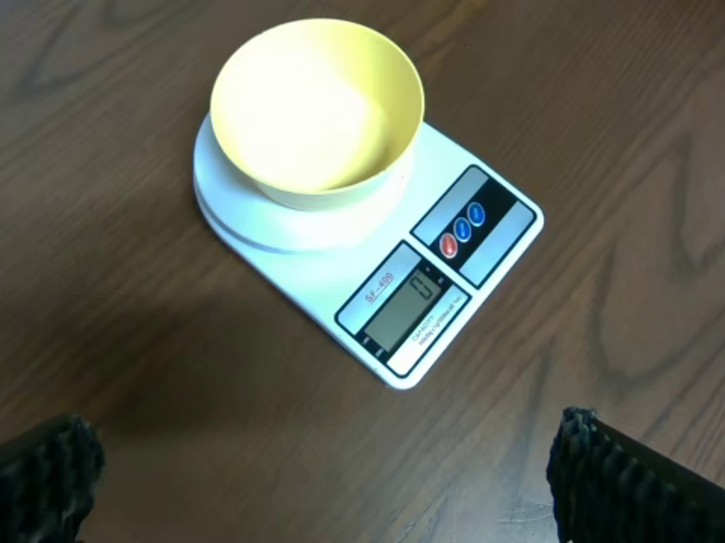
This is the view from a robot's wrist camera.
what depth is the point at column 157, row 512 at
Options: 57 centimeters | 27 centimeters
27 centimeters
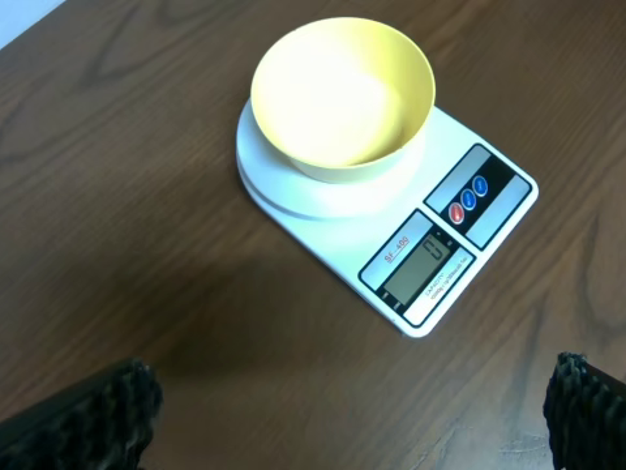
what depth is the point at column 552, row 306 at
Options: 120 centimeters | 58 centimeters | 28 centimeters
28 centimeters
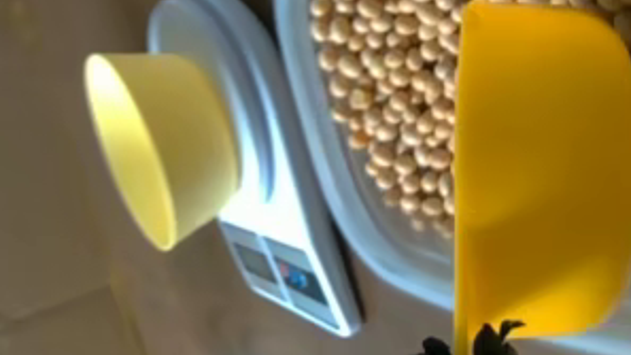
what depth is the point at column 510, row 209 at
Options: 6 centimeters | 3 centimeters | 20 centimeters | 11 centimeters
11 centimeters
